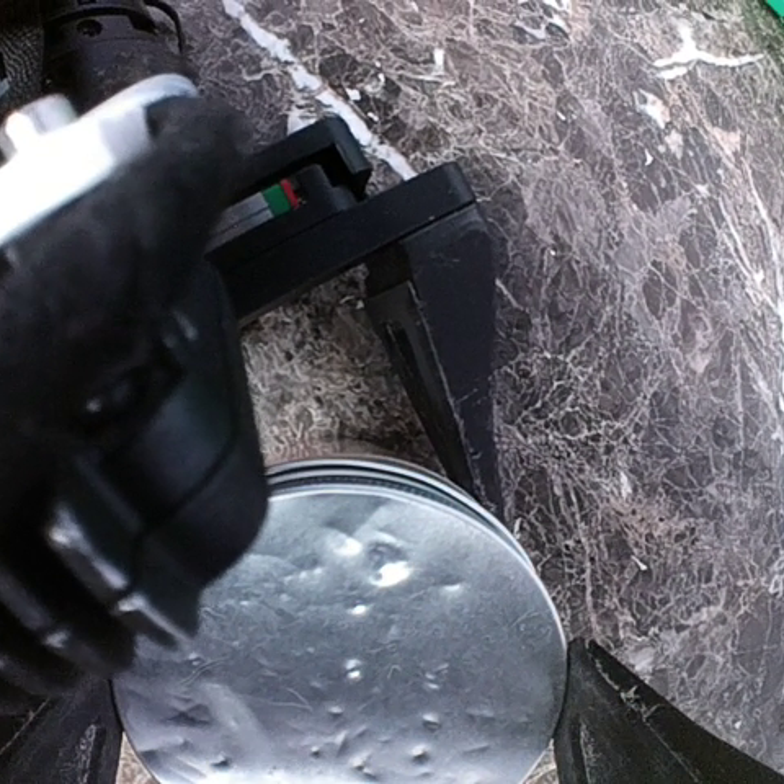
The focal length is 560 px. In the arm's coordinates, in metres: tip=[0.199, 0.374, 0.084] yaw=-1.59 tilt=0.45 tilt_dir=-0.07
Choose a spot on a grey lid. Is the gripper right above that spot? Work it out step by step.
Grey lid: pixel (379, 644)
Where the gripper would land: (336, 677)
Error right in the image ≈ 0.007 m
Error up in the image ≈ 0.010 m
Image right, in the arm's axes = (cos(yaw), sin(yaw)) = (cos(-1.59), sin(-1.59)) = (-0.019, -1.000)
Image up, in the arm's axes = (-sin(yaw), cos(yaw)) = (1.000, -0.019)
Move = error right · image right + error up · image up = 0.007 · (-0.019, -1.000) + 0.010 · (1.000, -0.019) = (0.010, -0.007) m
Goal = tip + move = (0.199, 0.374) + (0.010, -0.007) = (0.209, 0.367) m
Distance to move = √(0.010² + (-0.007)²) = 0.012 m
Lined up (within 0.02 m)? 0.012 < 0.02, so yes
